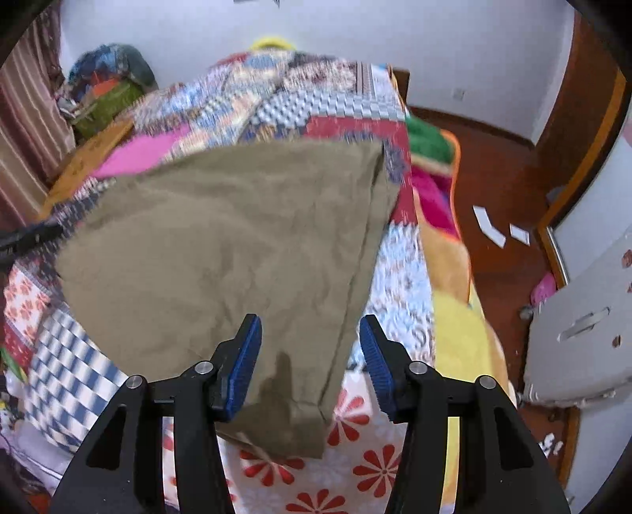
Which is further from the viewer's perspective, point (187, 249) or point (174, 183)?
point (174, 183)

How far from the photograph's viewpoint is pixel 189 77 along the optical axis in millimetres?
1167

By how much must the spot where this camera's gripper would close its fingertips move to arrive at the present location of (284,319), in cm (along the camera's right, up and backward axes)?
(-1.9, -0.5, -4.8)

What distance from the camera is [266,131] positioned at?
320 millimetres

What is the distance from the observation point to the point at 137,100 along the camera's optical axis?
84.3 cm

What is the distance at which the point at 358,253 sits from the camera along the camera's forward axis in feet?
0.707

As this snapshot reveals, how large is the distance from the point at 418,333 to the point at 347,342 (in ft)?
0.192

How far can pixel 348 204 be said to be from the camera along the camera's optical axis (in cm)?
24.7

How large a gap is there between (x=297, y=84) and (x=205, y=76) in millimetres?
374

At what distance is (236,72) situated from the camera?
521 mm

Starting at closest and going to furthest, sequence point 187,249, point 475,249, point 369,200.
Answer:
point 187,249 < point 369,200 < point 475,249

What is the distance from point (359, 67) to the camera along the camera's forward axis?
45.7 centimetres

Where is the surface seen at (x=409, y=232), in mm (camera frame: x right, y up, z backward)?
(109, 33, -248)

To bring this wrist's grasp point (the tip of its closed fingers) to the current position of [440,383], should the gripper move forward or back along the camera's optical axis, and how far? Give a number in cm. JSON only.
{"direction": "back", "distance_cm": 6.5}

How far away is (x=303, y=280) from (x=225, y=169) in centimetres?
17.5

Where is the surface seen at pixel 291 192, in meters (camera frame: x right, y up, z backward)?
(-0.019, 0.076, -0.257)

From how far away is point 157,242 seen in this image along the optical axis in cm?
19.8

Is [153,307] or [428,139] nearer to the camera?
[153,307]

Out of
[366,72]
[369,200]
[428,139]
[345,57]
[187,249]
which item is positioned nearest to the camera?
[187,249]

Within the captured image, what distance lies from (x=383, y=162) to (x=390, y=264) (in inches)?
5.61

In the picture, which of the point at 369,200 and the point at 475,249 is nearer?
the point at 369,200

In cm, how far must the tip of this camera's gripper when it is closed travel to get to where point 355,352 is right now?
6.1

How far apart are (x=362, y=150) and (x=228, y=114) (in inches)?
10.22

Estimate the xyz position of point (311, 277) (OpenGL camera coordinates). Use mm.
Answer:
(2, -12, -201)

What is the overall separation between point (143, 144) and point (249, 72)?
13.77 inches

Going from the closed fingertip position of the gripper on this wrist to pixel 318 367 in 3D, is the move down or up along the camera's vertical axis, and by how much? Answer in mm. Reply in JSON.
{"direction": "down", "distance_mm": 37}

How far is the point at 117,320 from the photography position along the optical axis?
14.6 centimetres
